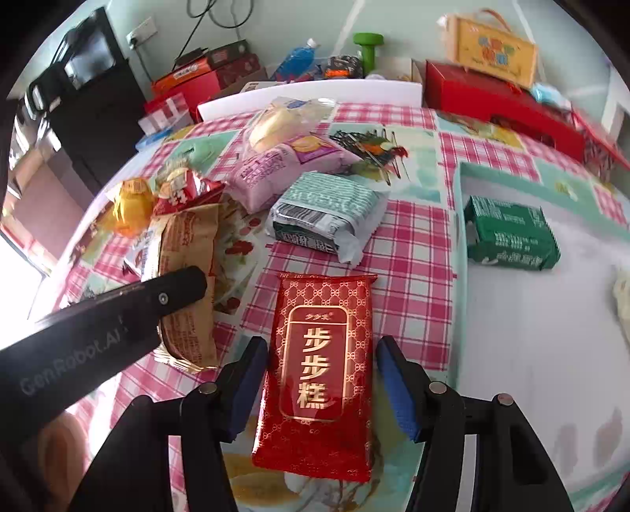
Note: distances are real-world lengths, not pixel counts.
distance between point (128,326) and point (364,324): 10.2 cm.
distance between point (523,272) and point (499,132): 21.7 cm.
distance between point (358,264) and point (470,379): 9.8 cm.
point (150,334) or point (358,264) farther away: Point (358,264).
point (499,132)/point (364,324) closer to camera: Point (364,324).
